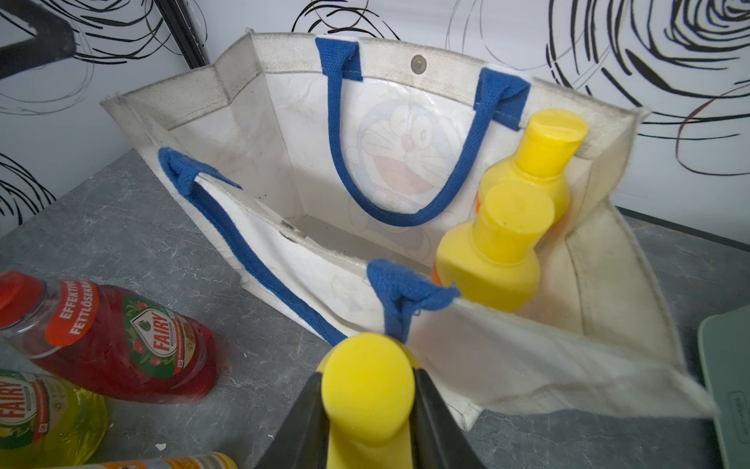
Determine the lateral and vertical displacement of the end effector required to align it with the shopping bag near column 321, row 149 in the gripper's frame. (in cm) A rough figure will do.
Left 6 cm and up 3 cm.

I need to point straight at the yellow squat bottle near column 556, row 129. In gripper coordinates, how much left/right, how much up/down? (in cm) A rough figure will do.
Right 10 cm and up 7 cm.

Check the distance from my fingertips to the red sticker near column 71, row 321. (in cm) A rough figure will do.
21 cm.

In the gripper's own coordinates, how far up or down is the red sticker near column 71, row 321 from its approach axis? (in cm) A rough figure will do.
Down 4 cm.

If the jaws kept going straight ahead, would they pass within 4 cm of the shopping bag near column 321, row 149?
No.

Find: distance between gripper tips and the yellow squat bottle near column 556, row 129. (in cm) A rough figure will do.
15 cm.

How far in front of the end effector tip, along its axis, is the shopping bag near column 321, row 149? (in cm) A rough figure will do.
25 cm.

